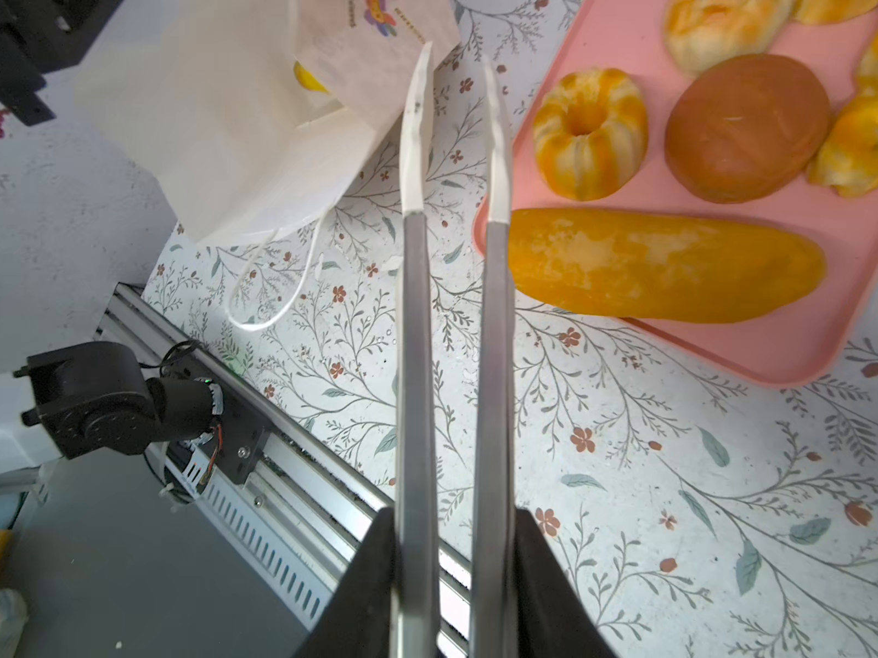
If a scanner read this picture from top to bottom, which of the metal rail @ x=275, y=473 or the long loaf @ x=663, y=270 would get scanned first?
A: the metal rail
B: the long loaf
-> B
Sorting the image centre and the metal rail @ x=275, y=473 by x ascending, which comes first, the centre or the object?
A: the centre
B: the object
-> B
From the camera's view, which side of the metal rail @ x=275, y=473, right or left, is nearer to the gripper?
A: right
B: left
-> A
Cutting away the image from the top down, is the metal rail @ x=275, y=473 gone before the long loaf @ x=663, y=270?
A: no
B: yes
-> A
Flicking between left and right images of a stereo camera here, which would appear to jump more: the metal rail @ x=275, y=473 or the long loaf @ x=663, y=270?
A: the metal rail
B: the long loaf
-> B
